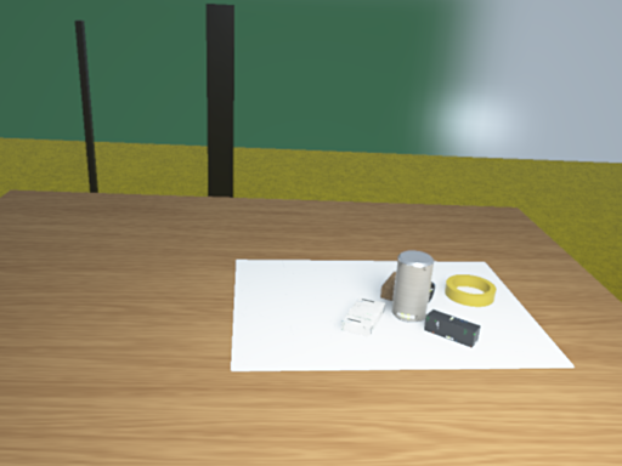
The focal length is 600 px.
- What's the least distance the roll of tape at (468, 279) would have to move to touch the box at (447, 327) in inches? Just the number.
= 4.4
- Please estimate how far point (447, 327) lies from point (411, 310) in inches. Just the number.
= 3.0
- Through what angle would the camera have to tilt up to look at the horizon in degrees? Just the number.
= 22
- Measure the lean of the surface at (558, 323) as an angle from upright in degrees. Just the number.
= 90
